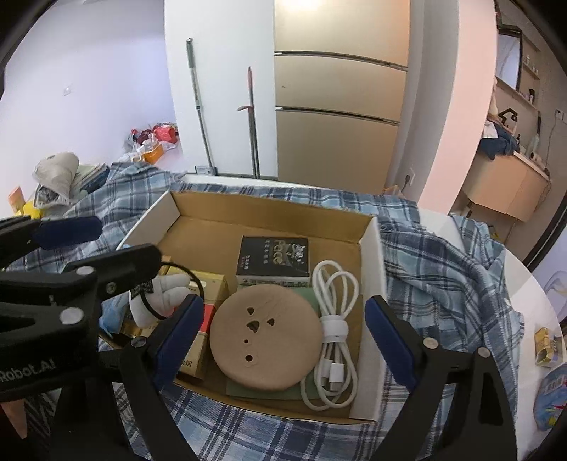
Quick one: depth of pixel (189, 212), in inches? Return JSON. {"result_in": 10.0}
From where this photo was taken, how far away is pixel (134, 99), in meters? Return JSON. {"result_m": 1.898}
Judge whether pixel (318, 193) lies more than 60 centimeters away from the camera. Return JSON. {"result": false}
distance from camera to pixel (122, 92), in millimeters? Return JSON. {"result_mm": 1664}
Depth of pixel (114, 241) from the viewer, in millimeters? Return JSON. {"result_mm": 218}
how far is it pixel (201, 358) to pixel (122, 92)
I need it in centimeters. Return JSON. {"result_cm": 308.0}
